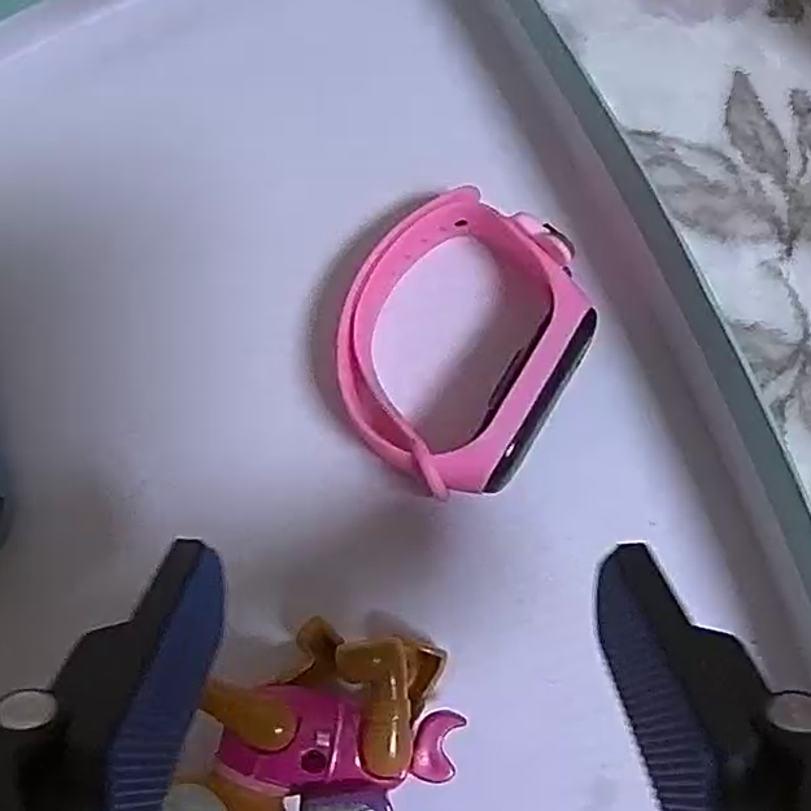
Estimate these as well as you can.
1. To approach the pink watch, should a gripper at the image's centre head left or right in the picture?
right
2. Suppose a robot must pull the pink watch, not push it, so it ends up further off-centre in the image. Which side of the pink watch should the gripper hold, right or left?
right
